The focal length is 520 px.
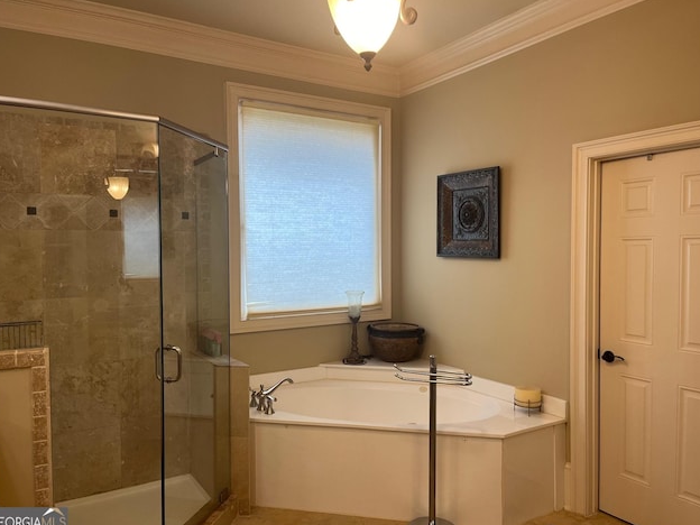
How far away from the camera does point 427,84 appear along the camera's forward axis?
148 inches

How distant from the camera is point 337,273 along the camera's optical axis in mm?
3806

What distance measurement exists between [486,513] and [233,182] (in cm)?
243

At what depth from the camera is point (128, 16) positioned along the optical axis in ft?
9.75

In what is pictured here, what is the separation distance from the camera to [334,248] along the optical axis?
12.4 ft

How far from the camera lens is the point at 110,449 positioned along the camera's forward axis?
2903 millimetres

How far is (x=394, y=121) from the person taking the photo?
4.01 m

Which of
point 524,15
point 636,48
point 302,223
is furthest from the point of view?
point 302,223

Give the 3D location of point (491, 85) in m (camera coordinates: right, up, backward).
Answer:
(0.90, 1.12, -3.28)

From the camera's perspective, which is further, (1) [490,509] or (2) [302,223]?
(2) [302,223]

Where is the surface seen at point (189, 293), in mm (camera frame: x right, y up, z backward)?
(-871, -167, -2794)

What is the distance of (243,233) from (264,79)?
1047 mm

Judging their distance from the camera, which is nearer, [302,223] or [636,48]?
[636,48]

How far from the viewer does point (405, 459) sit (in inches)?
108

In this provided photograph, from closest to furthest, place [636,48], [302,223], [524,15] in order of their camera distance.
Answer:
[636,48] < [524,15] < [302,223]

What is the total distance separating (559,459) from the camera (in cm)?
286

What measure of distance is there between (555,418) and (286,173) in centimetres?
227

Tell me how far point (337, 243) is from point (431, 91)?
130cm

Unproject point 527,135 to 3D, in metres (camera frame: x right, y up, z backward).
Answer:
(1.05, 0.75, -3.06)

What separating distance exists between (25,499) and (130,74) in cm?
231

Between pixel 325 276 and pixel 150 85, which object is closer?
pixel 150 85

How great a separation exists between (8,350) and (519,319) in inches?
108

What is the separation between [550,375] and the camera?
116 inches
